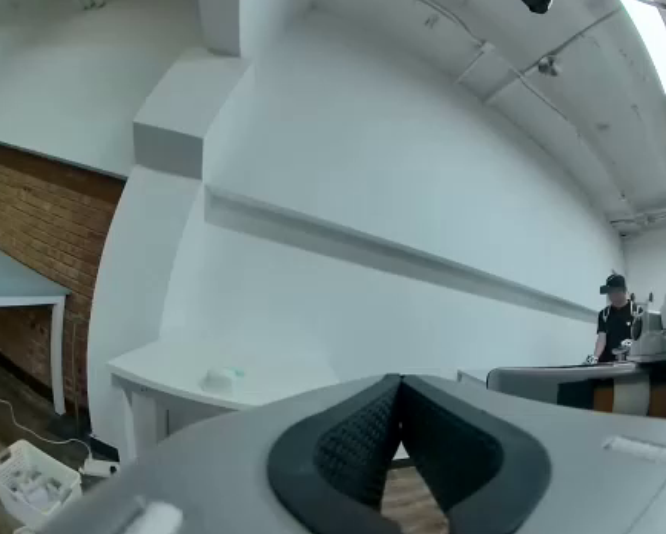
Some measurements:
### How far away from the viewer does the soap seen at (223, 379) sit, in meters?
0.639 m

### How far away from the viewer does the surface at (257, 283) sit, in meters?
1.217 m

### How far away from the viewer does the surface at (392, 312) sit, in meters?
1.340 m

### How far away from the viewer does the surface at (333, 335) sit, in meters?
1.264 m

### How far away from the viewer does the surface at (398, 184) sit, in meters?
1.248 m

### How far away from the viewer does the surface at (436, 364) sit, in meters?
1.363 m

